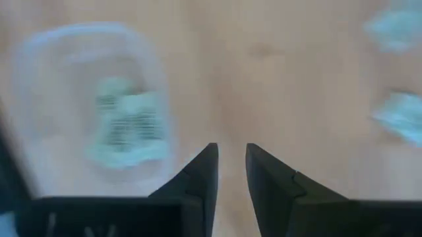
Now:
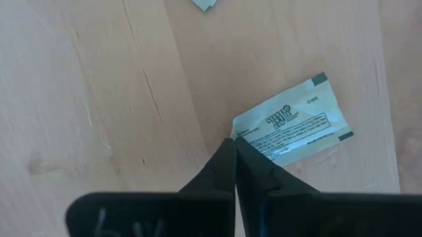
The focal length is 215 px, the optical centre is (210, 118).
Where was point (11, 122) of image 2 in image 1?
[263, 29]
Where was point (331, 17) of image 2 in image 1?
out of view
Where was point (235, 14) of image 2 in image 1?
out of view
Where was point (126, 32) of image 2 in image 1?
out of view
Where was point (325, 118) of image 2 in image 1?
out of view
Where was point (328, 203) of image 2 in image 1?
on the gripper
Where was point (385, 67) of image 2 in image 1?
out of view
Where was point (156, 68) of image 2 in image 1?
out of view
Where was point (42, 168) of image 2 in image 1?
[274, 55]
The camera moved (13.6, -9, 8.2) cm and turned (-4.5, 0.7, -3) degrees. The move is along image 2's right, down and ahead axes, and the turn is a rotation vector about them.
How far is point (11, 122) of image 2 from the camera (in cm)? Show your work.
Same point in image 1: (263, 29)
Lens distortion: small
With the camera's turn undone = (263, 29) rotated by (4.5, -0.7, 3) degrees = (267, 12)
Disparity in x = 267 − 11 = 256 px
Pixels from centre = 267 − 210 = 57 px
Depth = (focal length × move right − pixels from centre × move ahead) / disparity = (215 × 13.6 − 57 × 8.2) / 256 = (2924 − 467.4) / 256 = 2456.6 / 256 = 9.6 cm
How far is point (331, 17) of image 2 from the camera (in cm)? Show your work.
Same point in image 1: out of view, so can't triangulate
Depth by eye ≈ 8.7 cm
